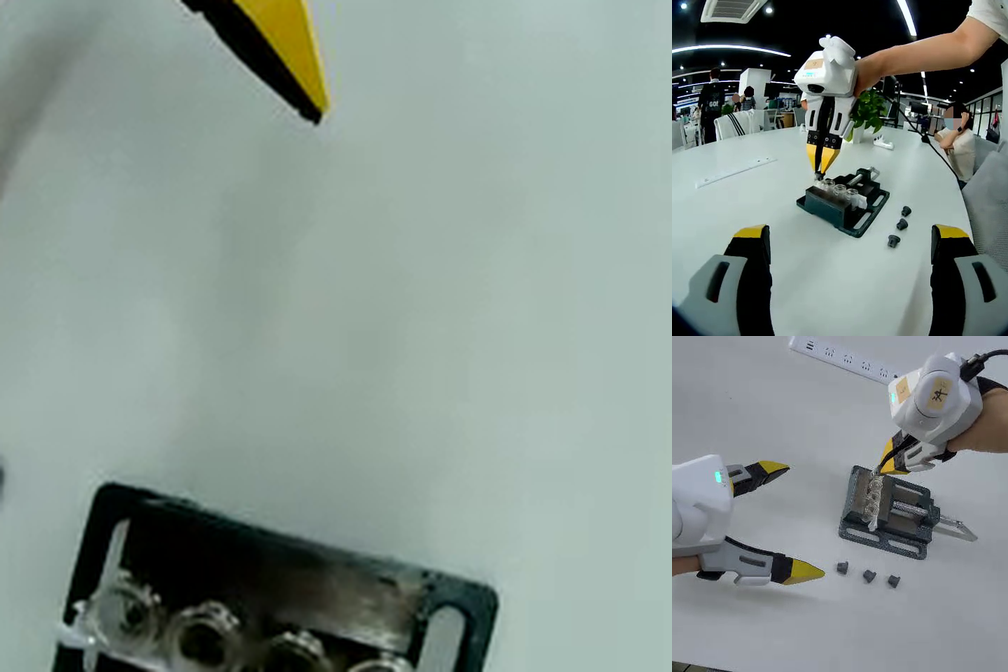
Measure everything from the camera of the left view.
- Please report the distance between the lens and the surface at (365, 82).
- 0.254 meters
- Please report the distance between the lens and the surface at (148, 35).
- 0.269 meters
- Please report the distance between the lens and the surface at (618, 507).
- 0.190 meters
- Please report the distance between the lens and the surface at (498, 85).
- 0.254 meters
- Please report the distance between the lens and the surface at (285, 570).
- 0.145 meters
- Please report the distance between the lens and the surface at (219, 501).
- 0.193 meters
